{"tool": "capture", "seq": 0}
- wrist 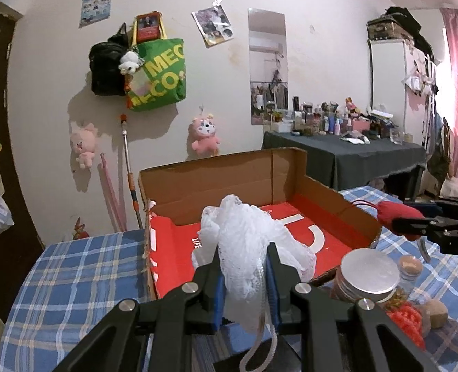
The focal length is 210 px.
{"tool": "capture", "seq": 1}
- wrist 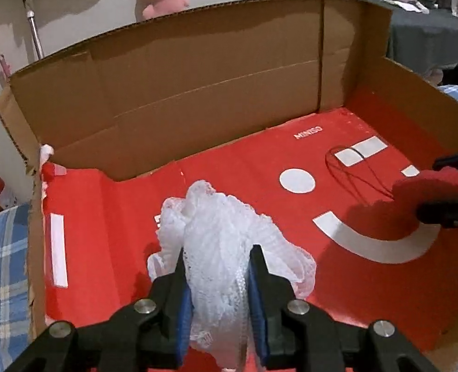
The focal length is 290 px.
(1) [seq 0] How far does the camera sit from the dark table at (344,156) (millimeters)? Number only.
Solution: 839
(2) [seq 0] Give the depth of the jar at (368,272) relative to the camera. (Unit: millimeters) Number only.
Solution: 132
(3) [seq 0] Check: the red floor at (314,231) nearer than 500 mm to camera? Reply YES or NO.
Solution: YES.
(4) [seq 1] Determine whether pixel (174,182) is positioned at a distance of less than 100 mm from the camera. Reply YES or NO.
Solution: NO.
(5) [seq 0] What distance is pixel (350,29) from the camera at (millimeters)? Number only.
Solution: 1294
